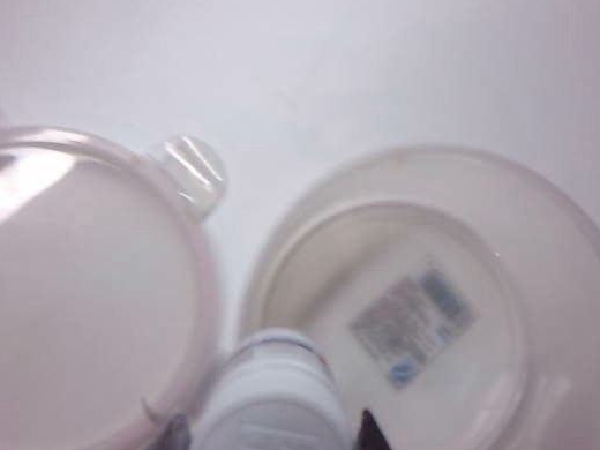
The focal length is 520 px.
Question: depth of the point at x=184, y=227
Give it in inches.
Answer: 10.1

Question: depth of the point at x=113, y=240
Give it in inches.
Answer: 10.0

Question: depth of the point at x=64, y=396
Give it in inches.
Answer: 9.6

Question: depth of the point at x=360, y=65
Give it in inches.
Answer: 10.9

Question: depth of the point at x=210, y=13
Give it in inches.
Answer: 10.7

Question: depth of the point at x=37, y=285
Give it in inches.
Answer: 9.7

